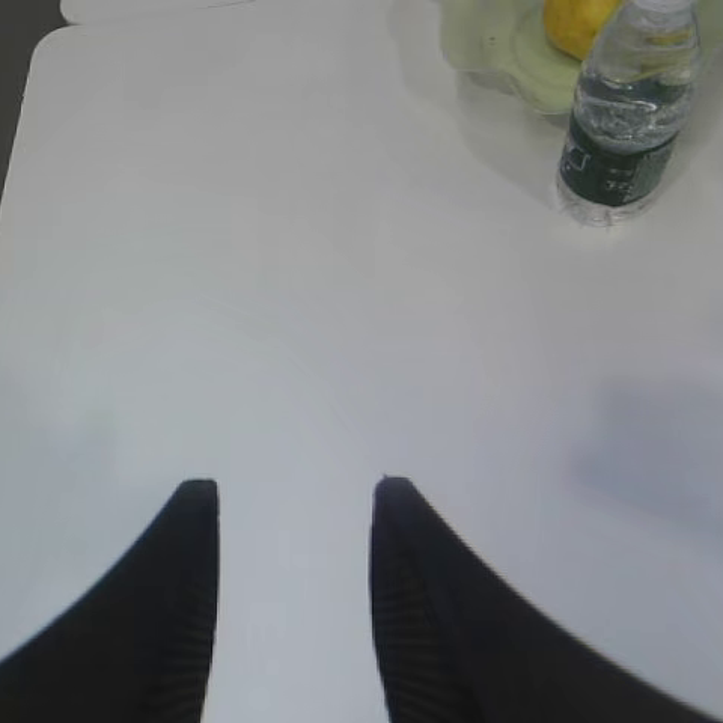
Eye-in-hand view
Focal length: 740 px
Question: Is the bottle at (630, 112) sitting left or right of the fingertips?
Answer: right

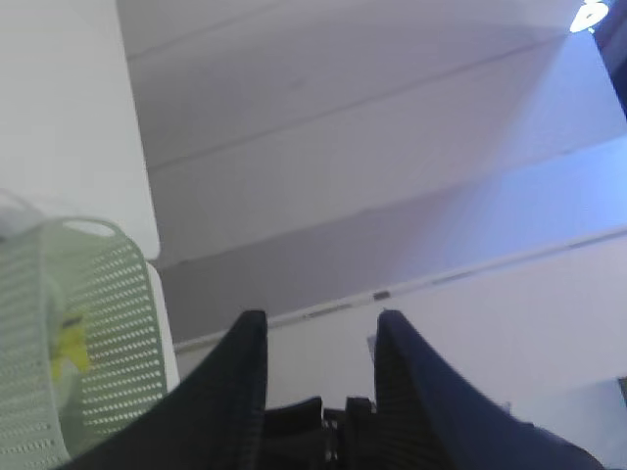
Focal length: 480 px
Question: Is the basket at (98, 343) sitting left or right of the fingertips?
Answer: left

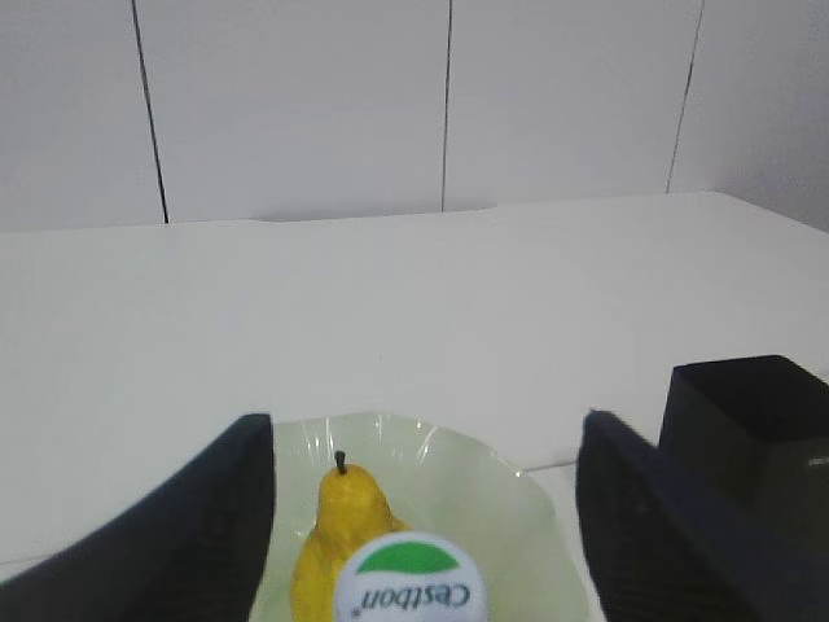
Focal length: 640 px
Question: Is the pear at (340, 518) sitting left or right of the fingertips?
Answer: left

